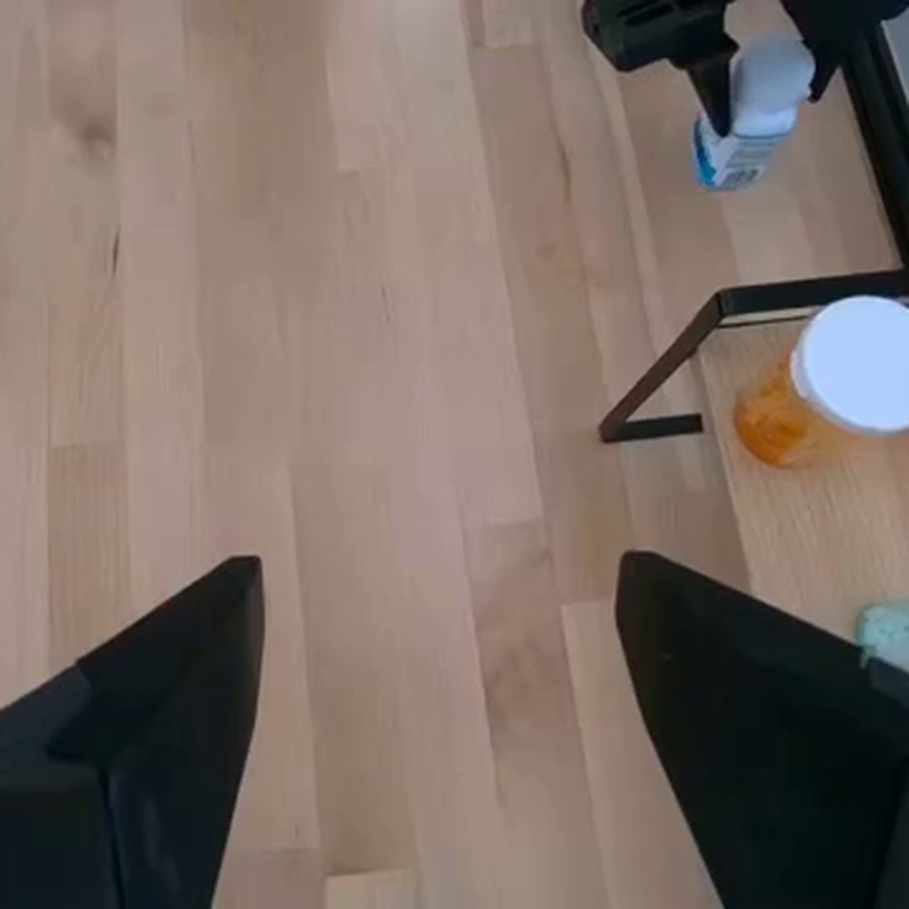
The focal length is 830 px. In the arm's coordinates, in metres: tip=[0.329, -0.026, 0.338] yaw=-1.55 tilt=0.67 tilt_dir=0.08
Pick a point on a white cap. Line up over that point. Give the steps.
White cap: pixel (869, 354)
Where the gripper would land: (428, 688)
Offset right in the image ≈ 0.140 m
Offset up in the image ≈ 0.093 m
Image right, in the arm's axes = (cos(yaw), sin(yaw)) = (cos(-1.55), sin(-1.55)) = (0.021, -1.000)
Image up, in the arm's axes = (-sin(yaw), cos(yaw)) = (1.000, 0.021)
Move = offset right * image right + offset up * image up = 0.140 * (0.021, -1.000) + 0.093 * (1.000, 0.021) = (0.096, -0.138) m
New position = tip + move = (0.329, -0.026) + (0.096, -0.138) = (0.425, -0.164) m
Distance to move = sqrt(0.096^2 + (-0.138)^2) = 0.168 m
Lined up to begin with (within 0.02 m)? 0.168 >= 0.02, so no
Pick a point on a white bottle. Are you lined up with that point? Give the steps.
White bottle: pixel (773, 64)
Where the gripper would land: (428, 688)
Offset right in the image ≈ 0.183 m
Offset up in the image ≈ 0.304 m
Image right, in the arm's axes = (cos(yaw), sin(yaw)) = (cos(-1.55), sin(-1.55)) = (0.021, -1.000)
Image up, in the arm's axes = (-sin(yaw), cos(yaw)) = (1.000, 0.021)
Move = offset right * image right + offset up * image up = 0.183 * (0.021, -1.000) + 0.304 * (1.000, 0.021) = (0.308, -0.177) m
New position = tip + move = (0.329, -0.026) + (0.308, -0.177) = (0.637, -0.203) m
Distance to move = sqrt(0.308^2 + (-0.177)^2) = 0.355 m
Lined up (within 0.02 m)? 0.355 >= 0.02, so no
